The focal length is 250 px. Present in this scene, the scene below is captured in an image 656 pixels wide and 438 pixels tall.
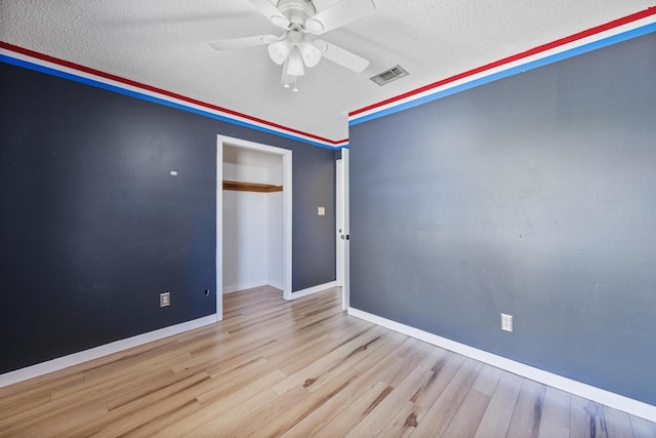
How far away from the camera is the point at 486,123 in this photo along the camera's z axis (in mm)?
2189

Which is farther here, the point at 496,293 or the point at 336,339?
the point at 336,339

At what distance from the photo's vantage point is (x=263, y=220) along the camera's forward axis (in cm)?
470

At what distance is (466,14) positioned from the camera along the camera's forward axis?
5.27ft

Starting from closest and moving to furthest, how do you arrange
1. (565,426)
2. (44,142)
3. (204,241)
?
(565,426), (44,142), (204,241)

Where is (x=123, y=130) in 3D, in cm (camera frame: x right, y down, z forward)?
(-197, -85, 238)

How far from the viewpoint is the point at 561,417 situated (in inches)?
62.0

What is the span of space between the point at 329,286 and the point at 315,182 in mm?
1843

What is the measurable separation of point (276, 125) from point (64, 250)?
2605mm

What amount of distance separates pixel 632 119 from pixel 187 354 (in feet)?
12.8

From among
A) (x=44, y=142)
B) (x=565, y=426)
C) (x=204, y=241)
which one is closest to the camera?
(x=565, y=426)

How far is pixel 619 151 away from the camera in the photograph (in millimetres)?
1669

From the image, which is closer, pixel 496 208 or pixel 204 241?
pixel 496 208

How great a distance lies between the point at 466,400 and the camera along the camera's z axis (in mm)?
1732

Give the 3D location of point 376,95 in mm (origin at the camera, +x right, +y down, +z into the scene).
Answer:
(536, -1355, 2721)

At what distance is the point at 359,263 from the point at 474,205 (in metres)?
1.46

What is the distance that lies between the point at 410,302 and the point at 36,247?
3368mm

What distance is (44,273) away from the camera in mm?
2016

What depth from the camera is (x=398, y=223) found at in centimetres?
276

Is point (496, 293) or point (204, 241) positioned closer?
point (496, 293)

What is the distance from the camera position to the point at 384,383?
191cm

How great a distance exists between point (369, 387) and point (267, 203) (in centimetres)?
356

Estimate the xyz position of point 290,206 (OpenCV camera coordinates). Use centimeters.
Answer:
(-57, -19, 374)
